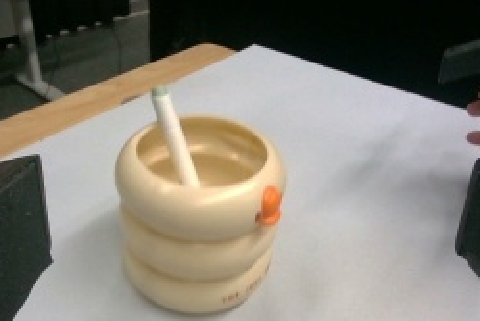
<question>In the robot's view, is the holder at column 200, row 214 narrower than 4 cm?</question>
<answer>No.</answer>
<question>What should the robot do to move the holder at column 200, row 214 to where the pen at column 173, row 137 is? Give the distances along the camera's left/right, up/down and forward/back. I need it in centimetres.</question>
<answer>1.5 cm to the left, 4.0 cm up, 1.1 cm forward.</answer>
